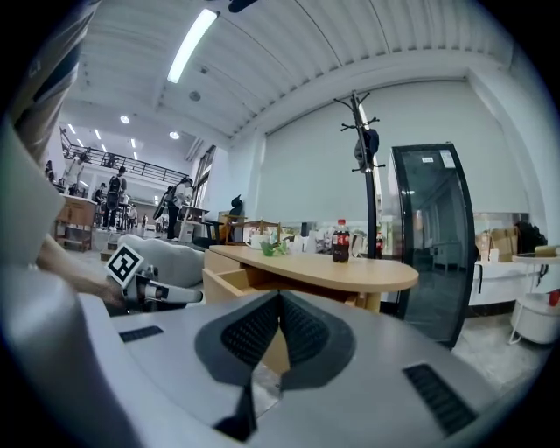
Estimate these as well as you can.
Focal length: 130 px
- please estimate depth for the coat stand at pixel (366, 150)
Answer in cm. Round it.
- around 71 cm
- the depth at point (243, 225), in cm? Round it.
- around 143 cm
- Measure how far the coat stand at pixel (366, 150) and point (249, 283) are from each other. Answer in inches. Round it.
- around 39 in
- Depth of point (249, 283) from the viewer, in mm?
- around 426 mm
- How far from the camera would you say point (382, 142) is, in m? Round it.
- around 1.06 m
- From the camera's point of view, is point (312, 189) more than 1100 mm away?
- yes
